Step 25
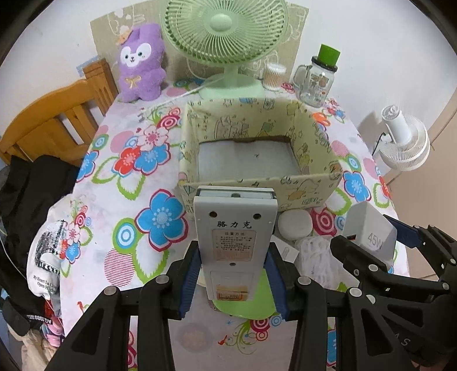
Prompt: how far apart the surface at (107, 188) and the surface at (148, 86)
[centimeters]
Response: 27.8 centimetres

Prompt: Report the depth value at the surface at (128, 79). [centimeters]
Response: 34.5 centimetres

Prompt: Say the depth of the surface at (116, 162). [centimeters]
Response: 30.3 centimetres

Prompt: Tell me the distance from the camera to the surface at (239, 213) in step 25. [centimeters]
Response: 8.9 centimetres

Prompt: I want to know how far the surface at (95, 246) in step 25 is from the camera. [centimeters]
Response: 21.9 centimetres

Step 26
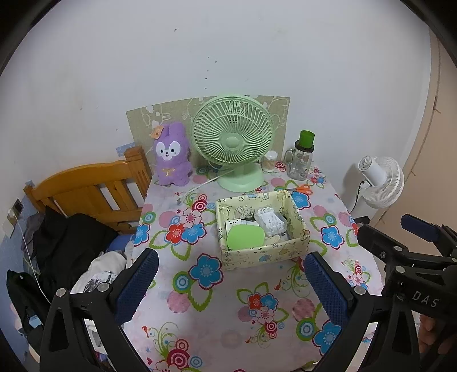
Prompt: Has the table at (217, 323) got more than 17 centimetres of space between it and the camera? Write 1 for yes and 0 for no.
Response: 1

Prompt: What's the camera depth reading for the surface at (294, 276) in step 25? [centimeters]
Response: 7.5 centimetres

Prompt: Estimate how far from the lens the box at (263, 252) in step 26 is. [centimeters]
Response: 35.1 centimetres

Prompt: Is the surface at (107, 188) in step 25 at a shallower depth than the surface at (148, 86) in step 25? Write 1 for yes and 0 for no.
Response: 1

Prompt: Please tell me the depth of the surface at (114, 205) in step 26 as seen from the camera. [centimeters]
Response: 76.7 centimetres

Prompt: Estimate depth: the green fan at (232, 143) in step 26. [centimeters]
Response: 41.9 centimetres

